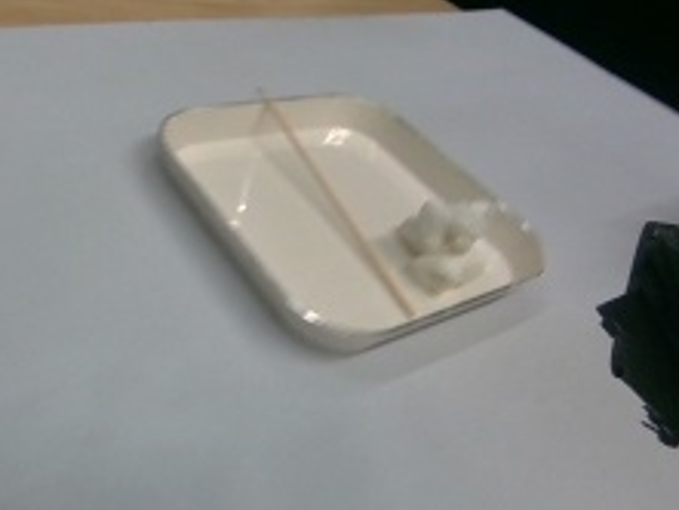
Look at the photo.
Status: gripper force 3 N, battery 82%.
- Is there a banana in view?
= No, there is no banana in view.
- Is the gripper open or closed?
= Can't tell from this view
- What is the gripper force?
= The gripper force is 3 N.
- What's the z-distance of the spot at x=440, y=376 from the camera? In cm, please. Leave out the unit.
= 27.2
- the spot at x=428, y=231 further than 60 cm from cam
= no
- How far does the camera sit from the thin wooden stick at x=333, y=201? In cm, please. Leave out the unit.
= 33.2
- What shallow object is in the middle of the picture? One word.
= Tray
